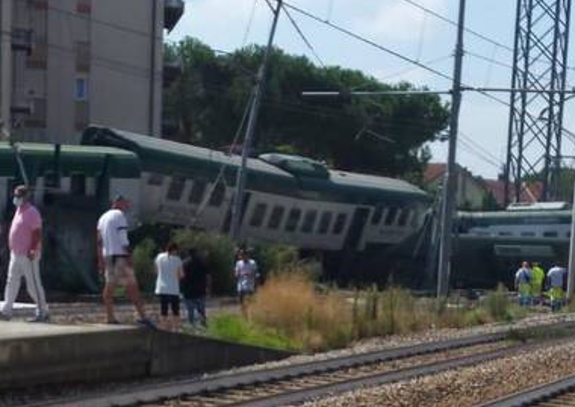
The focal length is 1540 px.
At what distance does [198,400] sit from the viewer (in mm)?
16340

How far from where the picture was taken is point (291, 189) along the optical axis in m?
46.6

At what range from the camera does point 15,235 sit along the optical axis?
18384 mm

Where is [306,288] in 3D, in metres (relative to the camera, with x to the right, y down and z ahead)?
(0.35, 1.57, 28.38)

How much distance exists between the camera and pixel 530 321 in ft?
121

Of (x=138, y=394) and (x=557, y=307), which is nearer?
(x=138, y=394)

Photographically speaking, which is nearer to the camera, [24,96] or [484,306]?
[484,306]

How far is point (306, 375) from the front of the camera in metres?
19.7

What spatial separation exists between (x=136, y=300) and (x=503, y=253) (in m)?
42.9

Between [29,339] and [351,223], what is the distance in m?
33.7

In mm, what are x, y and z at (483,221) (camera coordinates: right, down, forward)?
(8489, 785, 66321)

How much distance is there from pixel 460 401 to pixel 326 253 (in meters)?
32.8

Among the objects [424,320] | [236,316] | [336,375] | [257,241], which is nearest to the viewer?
[336,375]

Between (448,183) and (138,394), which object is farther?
(448,183)

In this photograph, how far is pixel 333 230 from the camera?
4901 centimetres

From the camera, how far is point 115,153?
37354mm

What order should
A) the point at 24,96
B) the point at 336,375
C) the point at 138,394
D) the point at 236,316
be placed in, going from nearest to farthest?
the point at 138,394 < the point at 336,375 < the point at 236,316 < the point at 24,96

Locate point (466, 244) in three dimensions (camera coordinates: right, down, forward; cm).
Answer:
(712, 162, 6080)

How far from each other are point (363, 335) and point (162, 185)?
12.8 meters

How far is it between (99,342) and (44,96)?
4552 cm

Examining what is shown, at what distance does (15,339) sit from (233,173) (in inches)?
1107

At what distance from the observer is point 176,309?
80.6 ft

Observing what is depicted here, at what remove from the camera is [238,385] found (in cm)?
1789
